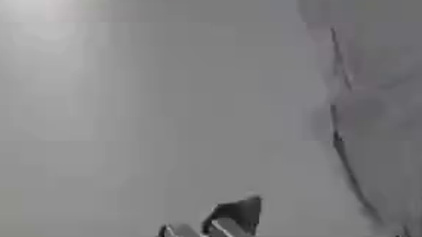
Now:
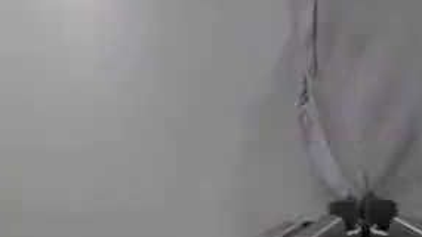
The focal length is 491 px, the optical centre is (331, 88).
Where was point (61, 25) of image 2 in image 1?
[32, 158]
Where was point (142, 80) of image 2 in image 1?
[129, 207]
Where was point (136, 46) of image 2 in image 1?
[118, 166]
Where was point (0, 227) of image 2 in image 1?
out of view
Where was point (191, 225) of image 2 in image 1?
out of view
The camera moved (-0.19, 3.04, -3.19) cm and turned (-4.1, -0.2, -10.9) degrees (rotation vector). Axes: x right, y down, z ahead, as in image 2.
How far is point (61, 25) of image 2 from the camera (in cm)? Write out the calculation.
Same point in image 1: (32, 158)
Lens distortion: small
Without the rotation = (32, 158) rotated by (4.1, 0.2, 10.9) degrees = (31, 65)
Parallax in y = 65 - 25 = 40 px
Pixels from centre = 65 - 88 = -23 px
Depth = (focal length · move down - pixels from centre · move ahead) / parallax = (491 · 3.04 - (-23) · (-3.19)) / 40 = (1492.64 - 73.37) / 40 = 1419.27 / 40 = 35.5 cm
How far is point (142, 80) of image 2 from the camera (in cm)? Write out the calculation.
Same point in image 1: (129, 207)
Lens distortion: small
Without the rotation = (129, 207) rotated by (4.1, 0.2, 10.9) degrees = (118, 131)
Parallax in y = 131 - 80 = 51 px
Pixels from centre = 131 - 88 = 43 px
Depth = (focal length · move down - pixels from centre · move ahead) / parallax = (491 · 3.04 - 43 · (-3.19)) / 51 = (1492.64 - (-137.17)) / 51 = 1629.81 / 51 = 32.0 cm
